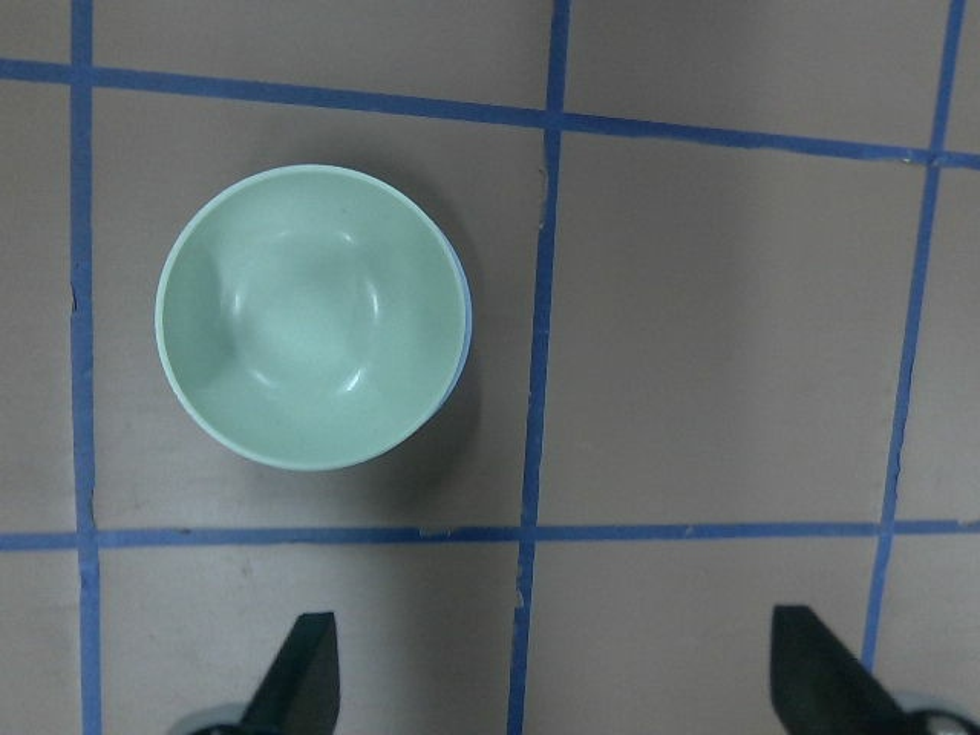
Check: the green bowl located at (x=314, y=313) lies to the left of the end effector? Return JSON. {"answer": true}
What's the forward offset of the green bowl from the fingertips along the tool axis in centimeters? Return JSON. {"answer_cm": 22.0}
